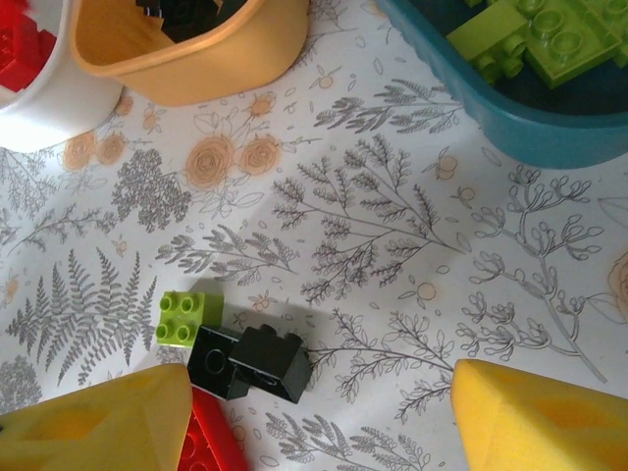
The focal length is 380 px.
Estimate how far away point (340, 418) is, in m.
0.20
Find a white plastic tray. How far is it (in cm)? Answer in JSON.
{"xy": [66, 102], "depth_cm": 28.8}
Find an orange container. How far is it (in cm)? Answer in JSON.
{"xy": [121, 44], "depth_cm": 28.8}
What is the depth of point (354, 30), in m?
0.25
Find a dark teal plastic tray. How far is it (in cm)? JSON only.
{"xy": [567, 127], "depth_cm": 12.5}
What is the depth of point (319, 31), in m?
0.26
